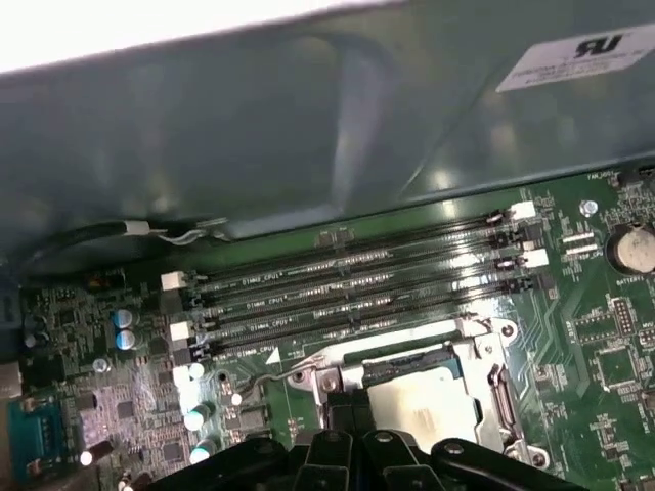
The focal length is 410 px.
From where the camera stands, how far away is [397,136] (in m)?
0.102

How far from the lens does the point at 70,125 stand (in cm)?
7.1

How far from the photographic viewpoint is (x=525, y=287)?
0.168 metres

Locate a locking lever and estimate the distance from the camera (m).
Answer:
(268,375), 0.175 m

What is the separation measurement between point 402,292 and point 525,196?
73 millimetres

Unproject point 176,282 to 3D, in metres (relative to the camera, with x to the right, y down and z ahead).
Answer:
(-0.059, 0.013, 0.160)

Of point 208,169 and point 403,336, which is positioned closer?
point 208,169

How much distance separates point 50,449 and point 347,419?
0.128 m

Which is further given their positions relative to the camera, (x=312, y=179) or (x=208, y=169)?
(x=312, y=179)

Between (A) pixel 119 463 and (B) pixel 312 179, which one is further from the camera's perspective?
(A) pixel 119 463

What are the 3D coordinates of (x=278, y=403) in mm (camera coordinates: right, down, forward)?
(-20, 66, 173)

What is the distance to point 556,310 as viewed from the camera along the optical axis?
0.181m

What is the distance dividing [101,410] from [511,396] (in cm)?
17.4

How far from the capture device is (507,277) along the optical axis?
178 millimetres

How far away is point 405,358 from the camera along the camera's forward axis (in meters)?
0.174

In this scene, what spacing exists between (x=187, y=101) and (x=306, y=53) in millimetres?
23

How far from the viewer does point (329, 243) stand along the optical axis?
0.594 feet

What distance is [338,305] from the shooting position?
17.8 centimetres
